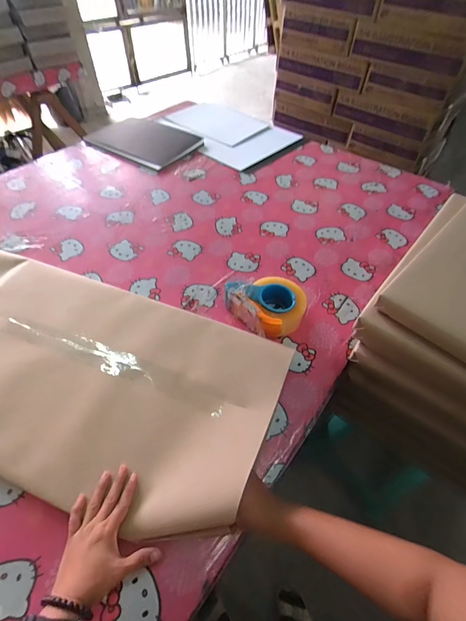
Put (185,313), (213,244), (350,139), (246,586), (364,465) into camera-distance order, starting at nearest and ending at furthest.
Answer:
(185,313)
(213,244)
(246,586)
(364,465)
(350,139)

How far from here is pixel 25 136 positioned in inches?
87.78

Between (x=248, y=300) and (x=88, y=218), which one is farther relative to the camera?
(x=88, y=218)

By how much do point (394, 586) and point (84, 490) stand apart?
41.5cm

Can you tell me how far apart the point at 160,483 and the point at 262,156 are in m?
1.094

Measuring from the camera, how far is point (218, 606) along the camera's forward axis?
39.40 inches

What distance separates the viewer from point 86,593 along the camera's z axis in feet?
1.172

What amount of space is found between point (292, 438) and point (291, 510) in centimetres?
12.7

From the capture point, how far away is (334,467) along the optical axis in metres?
1.197

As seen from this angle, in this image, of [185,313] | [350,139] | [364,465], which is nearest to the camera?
[185,313]

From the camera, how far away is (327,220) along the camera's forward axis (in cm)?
93.9

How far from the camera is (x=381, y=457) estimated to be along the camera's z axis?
1.132 metres

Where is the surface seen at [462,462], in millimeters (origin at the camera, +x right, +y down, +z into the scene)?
(468, 309, 641)

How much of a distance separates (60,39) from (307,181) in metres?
1.628

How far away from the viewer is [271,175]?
3.539 ft

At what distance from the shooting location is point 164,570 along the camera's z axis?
1.447ft

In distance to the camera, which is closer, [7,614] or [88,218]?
[7,614]

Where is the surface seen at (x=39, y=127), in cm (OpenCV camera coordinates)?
(-114.0, -107.6, 191.5)

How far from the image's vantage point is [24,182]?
1039 millimetres

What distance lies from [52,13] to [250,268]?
1.829 m

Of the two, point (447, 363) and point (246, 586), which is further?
point (246, 586)

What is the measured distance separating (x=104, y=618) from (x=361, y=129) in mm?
2089

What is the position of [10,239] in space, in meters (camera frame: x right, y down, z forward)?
(-0.594, -0.191, 0.866)
